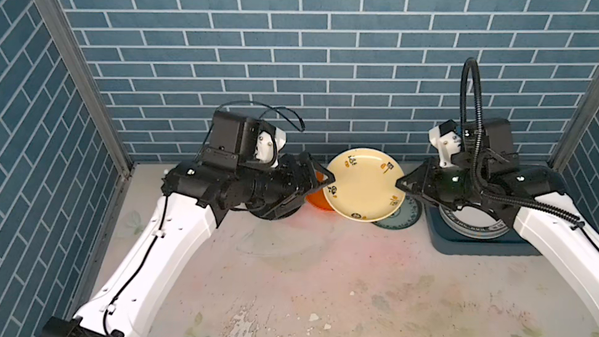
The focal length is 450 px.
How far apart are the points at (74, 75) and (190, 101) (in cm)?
25.9
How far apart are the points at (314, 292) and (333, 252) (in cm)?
11.7
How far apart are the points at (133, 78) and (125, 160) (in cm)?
26.6
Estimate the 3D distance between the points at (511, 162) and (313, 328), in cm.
51.8
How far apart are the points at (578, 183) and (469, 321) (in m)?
0.535
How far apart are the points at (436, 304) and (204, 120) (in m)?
0.736
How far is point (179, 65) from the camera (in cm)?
106.0
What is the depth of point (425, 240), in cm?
108.6
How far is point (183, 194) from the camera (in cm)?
54.7
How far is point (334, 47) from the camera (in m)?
1.008
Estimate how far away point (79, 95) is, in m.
1.083
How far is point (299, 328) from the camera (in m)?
0.943
